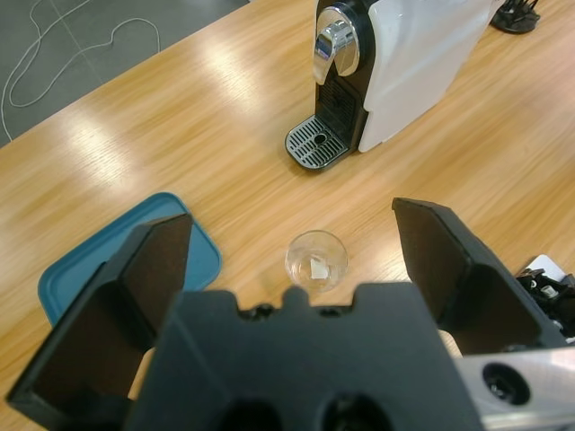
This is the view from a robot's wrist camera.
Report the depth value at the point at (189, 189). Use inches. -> 16.7 inches.
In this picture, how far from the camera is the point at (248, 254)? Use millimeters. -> 390 millimeters.
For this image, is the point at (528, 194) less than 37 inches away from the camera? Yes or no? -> Yes.
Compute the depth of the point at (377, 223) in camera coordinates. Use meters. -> 0.395 meters.
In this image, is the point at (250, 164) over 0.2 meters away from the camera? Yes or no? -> Yes.
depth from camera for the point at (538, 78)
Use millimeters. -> 461 millimeters.
